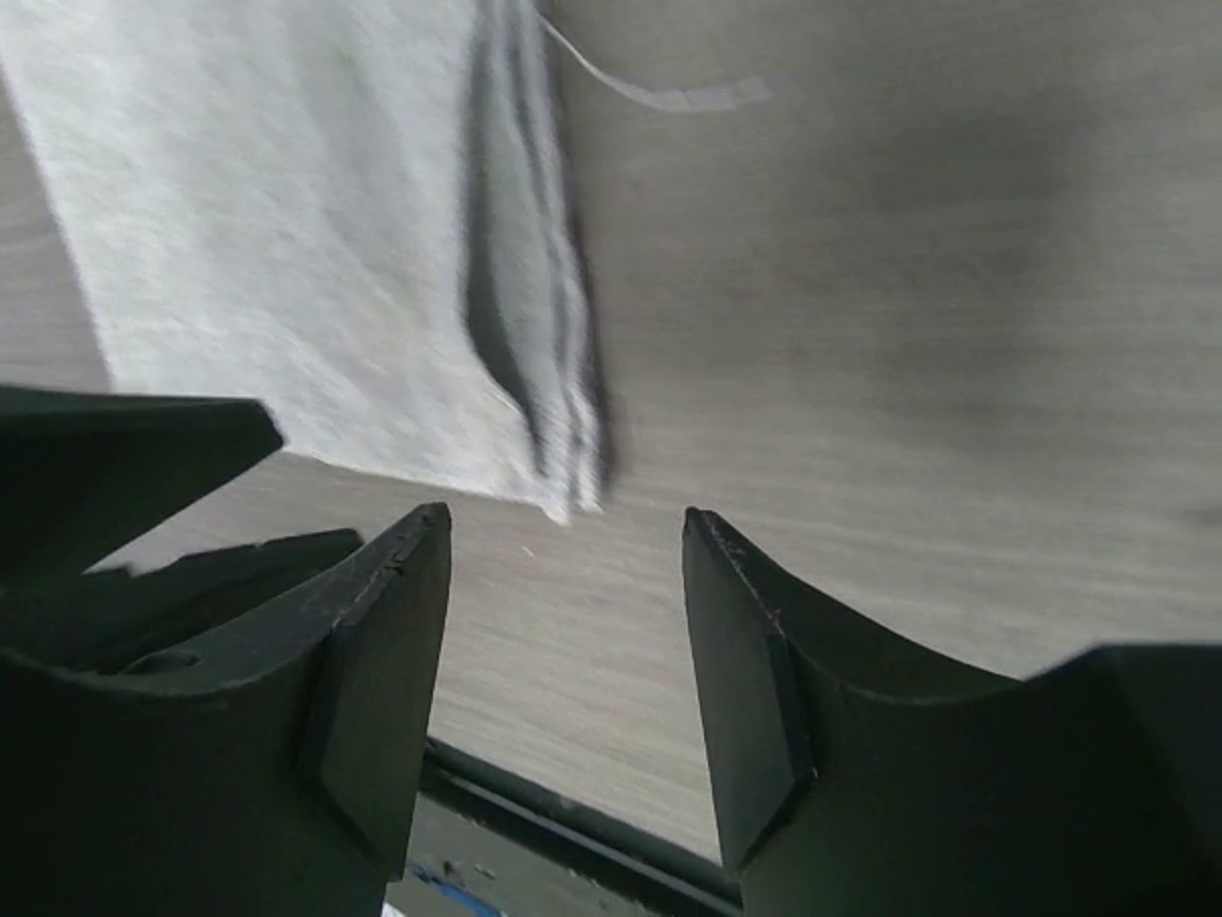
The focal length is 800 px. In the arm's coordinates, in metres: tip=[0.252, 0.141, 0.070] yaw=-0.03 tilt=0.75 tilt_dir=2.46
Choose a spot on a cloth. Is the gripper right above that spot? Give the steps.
Cloth: pixel (298, 152)
Going straight down, the gripper lands at: (707, 422)
Error right in the image ~ -0.137 m
Error up in the image ~ 0.054 m
Image right, in the arm's axes = (cos(yaw), sin(yaw)) = (cos(-0.03), sin(-0.03)) = (1.000, -0.030)
Image up, in the arm's axes = (-sin(yaw), cos(yaw)) = (0.030, 1.000)
Move = error right * image right + error up * image up = -0.137 * (1.000, -0.030) + 0.054 * (0.030, 1.000) = (-0.135, 0.058) m
New position = tip + move = (0.252, 0.141) + (-0.135, 0.058) = (0.117, 0.199) m
Length of the move = sqrt((-0.135)**2 + 0.058**2) = 0.147 m
Lined up (within 0.02 m)? 0.147 >= 0.02, so no
